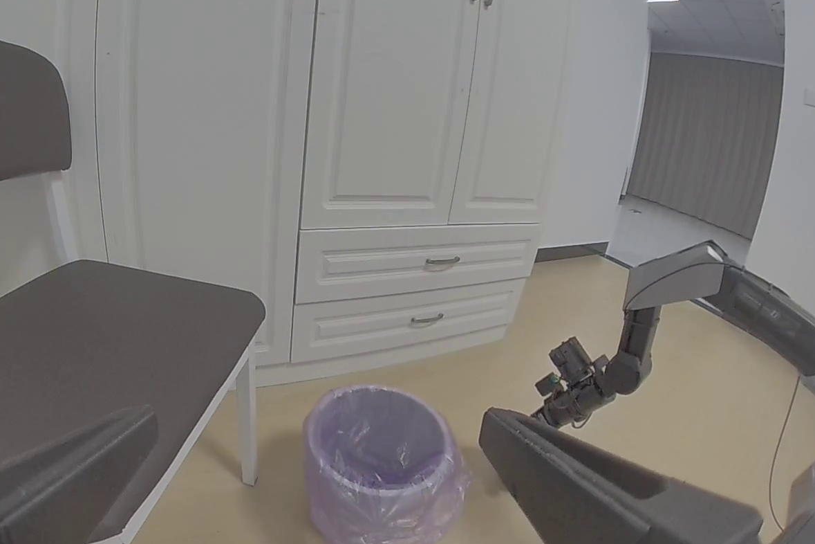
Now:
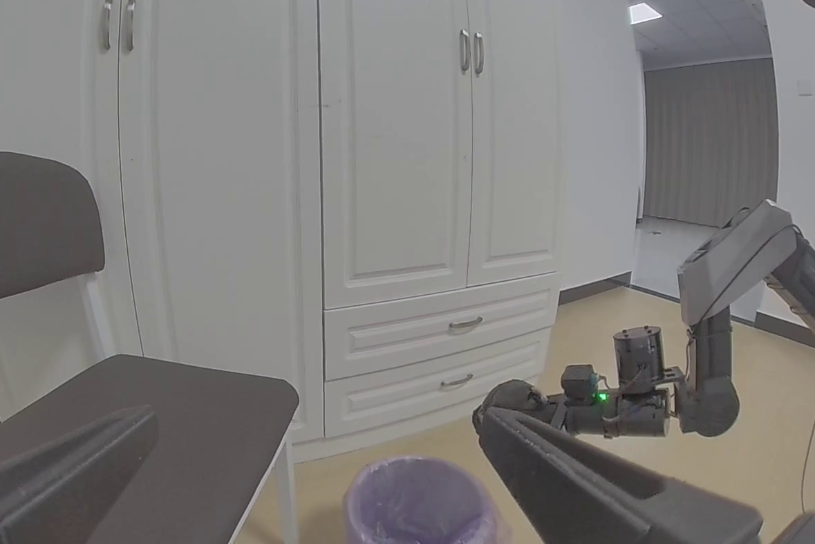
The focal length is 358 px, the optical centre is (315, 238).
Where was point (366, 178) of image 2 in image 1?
[356, 95]
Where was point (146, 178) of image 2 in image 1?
[123, 74]
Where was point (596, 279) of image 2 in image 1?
[574, 244]
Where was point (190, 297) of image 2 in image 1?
[161, 205]
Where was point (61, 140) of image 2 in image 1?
[35, 30]
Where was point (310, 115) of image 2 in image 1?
[305, 21]
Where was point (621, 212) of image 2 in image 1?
[607, 183]
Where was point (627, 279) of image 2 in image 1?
[603, 249]
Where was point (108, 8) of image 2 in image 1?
out of view
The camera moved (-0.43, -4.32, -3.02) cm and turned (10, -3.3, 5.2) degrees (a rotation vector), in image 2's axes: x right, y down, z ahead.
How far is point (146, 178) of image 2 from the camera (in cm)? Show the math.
Same point in image 1: (123, 74)
Lens distortion: too large to triangulate
Depth by eye ≈ 64.3 cm
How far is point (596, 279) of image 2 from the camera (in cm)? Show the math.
Same point in image 1: (574, 244)
Lens distortion: too large to triangulate
Depth by eye ≈ 191.2 cm
